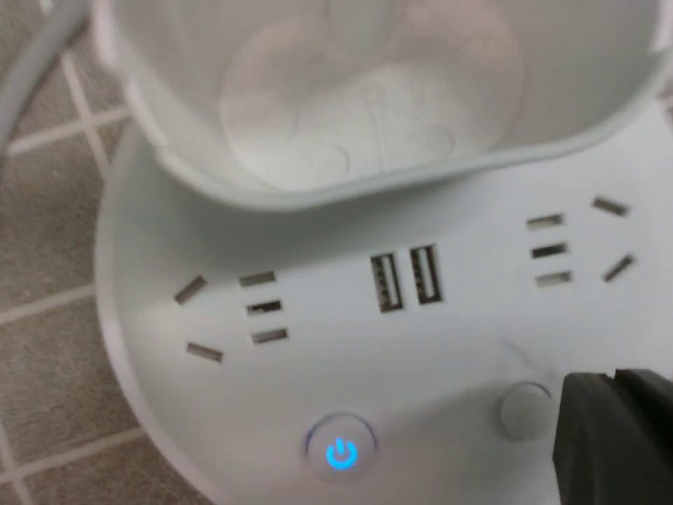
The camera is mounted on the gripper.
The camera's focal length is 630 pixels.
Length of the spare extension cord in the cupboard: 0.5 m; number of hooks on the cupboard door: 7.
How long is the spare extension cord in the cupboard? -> The spare extension cord in the cupboard is 0.5 m long.
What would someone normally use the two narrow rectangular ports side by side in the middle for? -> They look like USB ports, which are normally used to charge or power small devices with a cable.
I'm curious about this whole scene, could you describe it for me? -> A pale unit with a curved edge has a group of socket slots on each side, two USB ports between them, and a lit blue power symbol near the bottom. A blurry pale container-like piece with an open top sits at the top of the view, and a dark object pokes in at the lower right. Behind it all is a brownish-grey tiled surface with light grout lines, and a grey cable-like shape runs through the upper left corner.
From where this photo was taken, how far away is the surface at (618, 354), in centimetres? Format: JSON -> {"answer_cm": 13.7}
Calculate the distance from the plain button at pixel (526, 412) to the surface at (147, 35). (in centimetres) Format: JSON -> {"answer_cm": 10.5}
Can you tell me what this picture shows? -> It shows a pale, rounded power outlet unit with sockets, two USB ports and a glowing blue power button, seen from above over a tiled floor.
